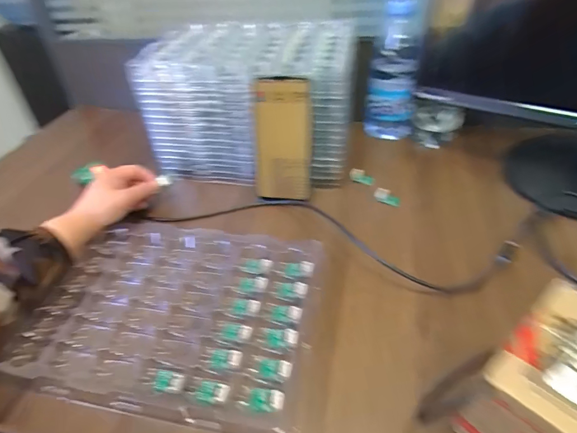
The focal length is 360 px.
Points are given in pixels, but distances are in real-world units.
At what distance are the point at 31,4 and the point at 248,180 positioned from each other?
100.2 cm

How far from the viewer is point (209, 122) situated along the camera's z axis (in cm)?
50.0

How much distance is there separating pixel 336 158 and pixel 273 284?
207 mm

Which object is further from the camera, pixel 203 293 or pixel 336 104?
pixel 336 104

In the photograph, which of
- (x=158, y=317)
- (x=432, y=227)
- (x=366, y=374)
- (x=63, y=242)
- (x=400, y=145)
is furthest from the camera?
(x=400, y=145)

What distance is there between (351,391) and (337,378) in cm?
1.6

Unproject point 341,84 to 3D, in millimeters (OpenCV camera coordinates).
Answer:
(62, -154, 440)

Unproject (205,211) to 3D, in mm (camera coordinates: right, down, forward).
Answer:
(-115, -6, 500)

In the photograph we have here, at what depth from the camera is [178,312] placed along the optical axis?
0.367 meters

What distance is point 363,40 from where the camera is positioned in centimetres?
59.4

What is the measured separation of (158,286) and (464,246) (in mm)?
362

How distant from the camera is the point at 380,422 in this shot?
29.5cm

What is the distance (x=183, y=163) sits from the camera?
550mm

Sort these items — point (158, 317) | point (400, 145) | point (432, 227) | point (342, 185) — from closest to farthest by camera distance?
point (158, 317), point (432, 227), point (342, 185), point (400, 145)

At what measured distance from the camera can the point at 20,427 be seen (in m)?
0.288

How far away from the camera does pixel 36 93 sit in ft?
4.302

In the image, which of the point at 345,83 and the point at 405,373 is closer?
the point at 405,373

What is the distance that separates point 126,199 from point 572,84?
2.624 ft

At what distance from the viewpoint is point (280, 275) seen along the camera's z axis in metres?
0.394

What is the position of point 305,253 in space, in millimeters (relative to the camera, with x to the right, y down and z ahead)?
(19, 43, 412)

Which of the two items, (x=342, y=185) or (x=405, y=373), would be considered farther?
(x=342, y=185)

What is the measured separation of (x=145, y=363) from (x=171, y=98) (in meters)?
0.337

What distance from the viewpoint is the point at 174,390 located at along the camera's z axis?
29.9 cm
